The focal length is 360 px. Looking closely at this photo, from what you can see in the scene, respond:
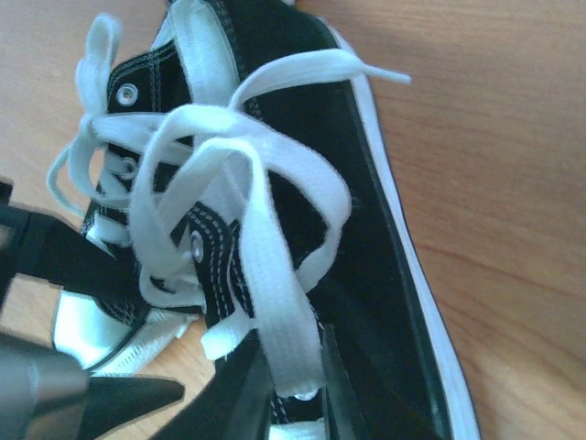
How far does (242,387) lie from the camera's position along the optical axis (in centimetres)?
6.1

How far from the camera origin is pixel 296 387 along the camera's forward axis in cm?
8.2

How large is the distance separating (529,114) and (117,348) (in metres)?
0.203

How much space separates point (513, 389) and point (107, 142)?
0.618ft

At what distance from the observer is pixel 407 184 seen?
0.143 metres

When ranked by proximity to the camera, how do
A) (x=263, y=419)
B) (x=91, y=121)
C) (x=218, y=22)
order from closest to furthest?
(x=263, y=419)
(x=218, y=22)
(x=91, y=121)

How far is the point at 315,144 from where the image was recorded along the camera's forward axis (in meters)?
0.130

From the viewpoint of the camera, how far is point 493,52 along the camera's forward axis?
133 mm

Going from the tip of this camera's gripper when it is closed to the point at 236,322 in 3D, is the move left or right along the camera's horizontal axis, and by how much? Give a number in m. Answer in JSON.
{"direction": "left", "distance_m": 0.018}

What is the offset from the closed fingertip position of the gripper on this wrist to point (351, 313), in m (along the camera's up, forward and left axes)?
(0.004, 0.021, -0.018)

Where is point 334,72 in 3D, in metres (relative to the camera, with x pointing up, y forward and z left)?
(0.052, 0.127, -0.015)

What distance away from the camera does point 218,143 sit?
0.320 feet

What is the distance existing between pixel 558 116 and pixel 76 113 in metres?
0.316

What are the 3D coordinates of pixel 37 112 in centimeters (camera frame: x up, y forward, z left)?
(9.7, 32.2, 23.3)

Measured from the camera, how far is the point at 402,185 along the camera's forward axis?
0.475ft

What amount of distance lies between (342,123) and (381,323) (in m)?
0.069

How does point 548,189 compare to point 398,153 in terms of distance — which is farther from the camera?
point 398,153

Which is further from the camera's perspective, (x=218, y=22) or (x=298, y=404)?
(x=218, y=22)

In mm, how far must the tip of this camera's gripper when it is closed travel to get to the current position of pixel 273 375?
20

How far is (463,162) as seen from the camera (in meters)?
0.134

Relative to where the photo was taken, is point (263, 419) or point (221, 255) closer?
point (263, 419)

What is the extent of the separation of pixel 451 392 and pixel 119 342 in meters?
0.149

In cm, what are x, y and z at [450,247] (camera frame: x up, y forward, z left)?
(-1.1, 13.2, -5.8)

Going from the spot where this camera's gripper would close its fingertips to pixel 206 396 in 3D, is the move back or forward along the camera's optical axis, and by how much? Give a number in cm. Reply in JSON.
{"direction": "back", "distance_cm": 3.7}

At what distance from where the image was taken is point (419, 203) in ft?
0.460

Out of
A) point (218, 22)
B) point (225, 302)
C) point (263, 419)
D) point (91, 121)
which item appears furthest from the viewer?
point (91, 121)

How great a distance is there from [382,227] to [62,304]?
0.576 ft
